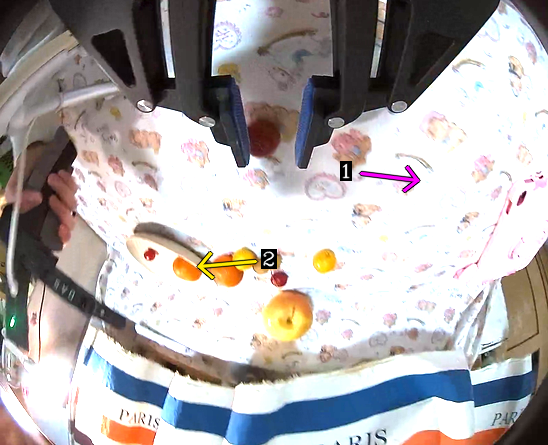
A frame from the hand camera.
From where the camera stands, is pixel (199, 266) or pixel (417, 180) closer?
Pixel (417, 180).
